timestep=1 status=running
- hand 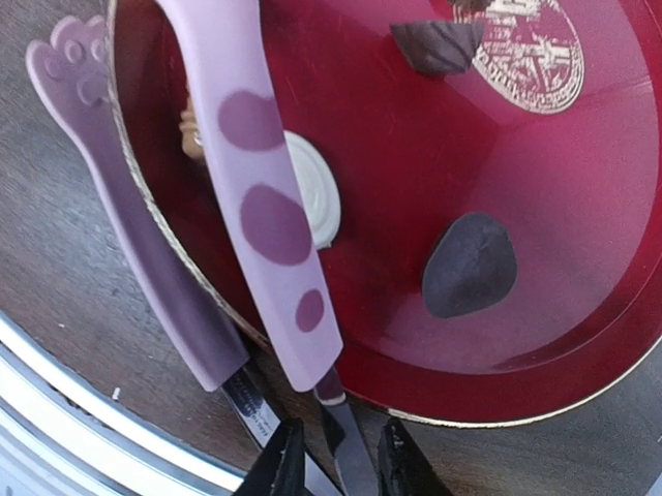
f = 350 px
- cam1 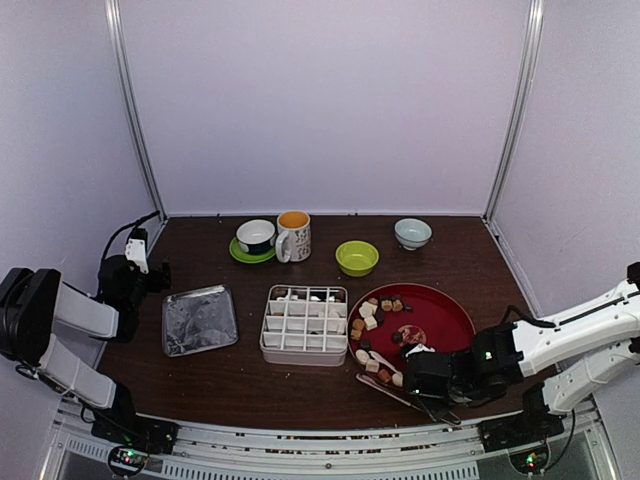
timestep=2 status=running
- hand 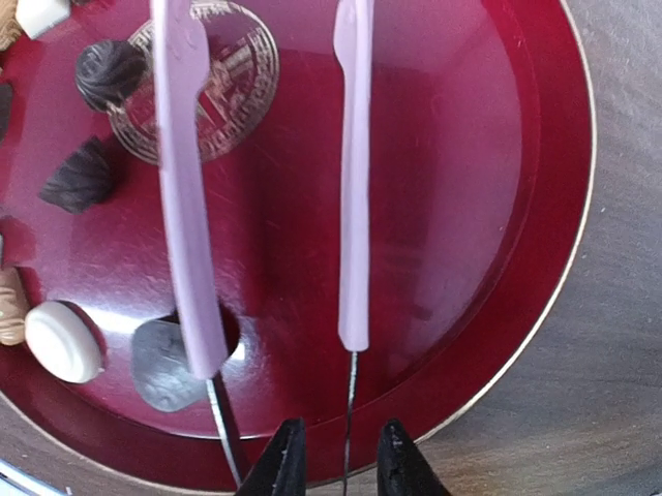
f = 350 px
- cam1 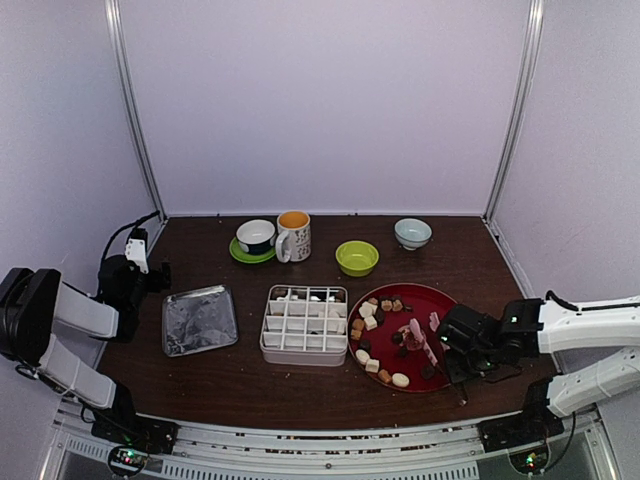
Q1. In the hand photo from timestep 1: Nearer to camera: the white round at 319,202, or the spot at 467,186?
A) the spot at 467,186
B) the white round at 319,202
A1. B) the white round at 319,202

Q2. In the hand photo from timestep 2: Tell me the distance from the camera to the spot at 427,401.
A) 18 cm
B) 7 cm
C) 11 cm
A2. C) 11 cm

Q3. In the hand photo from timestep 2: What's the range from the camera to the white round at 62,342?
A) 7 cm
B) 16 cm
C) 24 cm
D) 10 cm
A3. D) 10 cm

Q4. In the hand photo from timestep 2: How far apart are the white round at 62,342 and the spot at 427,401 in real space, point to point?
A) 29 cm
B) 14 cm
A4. B) 14 cm

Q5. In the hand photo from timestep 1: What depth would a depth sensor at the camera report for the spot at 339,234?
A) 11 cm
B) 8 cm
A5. A) 11 cm

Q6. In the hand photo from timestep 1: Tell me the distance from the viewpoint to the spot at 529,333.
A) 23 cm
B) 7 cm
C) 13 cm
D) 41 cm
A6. C) 13 cm

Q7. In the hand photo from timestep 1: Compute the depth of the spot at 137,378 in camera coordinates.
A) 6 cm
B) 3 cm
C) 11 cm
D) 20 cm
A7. C) 11 cm

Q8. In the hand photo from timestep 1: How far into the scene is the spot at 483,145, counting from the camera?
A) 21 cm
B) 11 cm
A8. B) 11 cm

